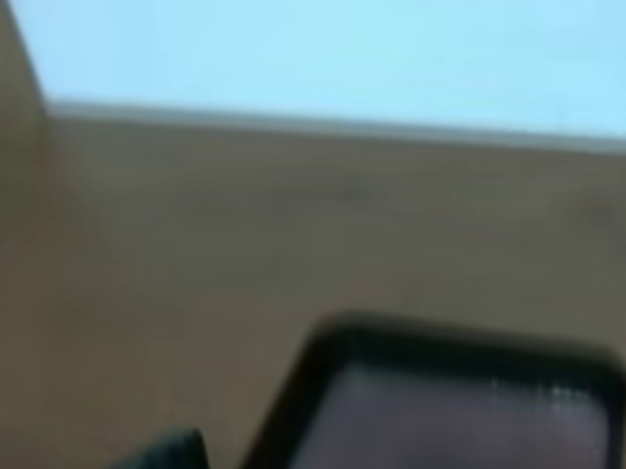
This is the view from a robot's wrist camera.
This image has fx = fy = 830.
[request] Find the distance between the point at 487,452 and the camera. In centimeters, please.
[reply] 45.8 centimeters
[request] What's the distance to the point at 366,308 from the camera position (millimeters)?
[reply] 569 millimeters
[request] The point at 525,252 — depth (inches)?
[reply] 23.0 inches
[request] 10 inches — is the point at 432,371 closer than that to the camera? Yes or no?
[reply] No
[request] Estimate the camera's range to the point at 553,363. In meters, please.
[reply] 0.466 meters
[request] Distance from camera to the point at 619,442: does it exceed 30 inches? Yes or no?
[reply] No
